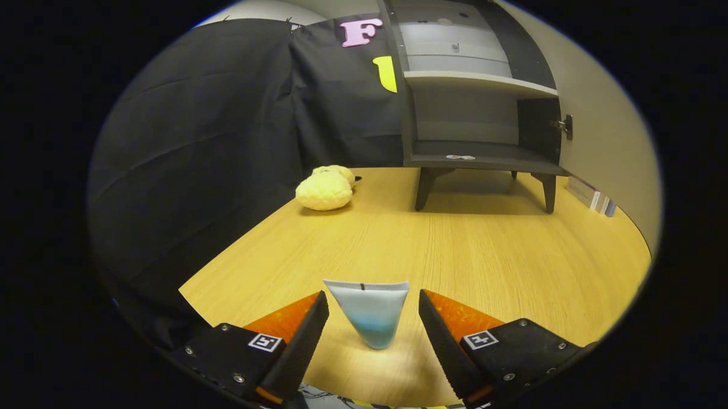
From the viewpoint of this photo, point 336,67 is 72.2 centimetres away.
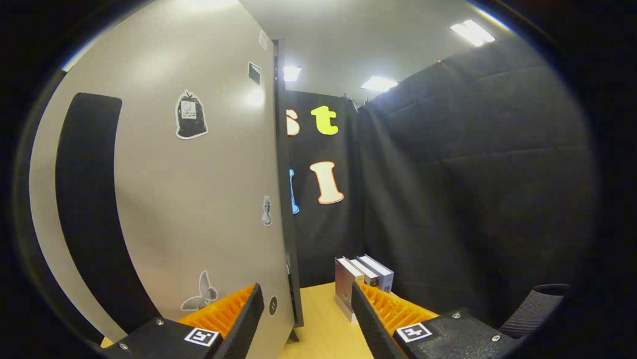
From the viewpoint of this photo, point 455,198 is 76.0 centimetres away.
